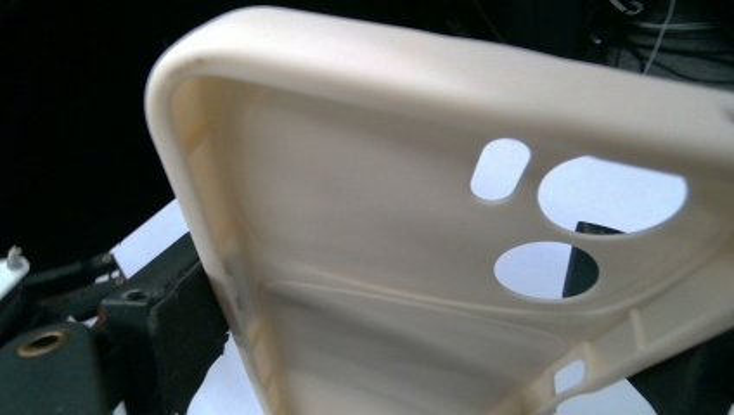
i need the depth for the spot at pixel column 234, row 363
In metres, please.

Its depth is about 0.310 m.

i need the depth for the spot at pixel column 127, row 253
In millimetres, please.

Around 450 mm.

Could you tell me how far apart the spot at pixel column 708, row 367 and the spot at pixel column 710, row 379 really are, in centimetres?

Best guess: 0.2 cm.

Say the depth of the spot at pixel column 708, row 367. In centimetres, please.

I'd say 6.3 cm.

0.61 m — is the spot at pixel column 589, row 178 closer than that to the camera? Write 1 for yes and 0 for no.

1

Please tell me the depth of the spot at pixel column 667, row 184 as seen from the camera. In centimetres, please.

Depth: 27.8 cm.

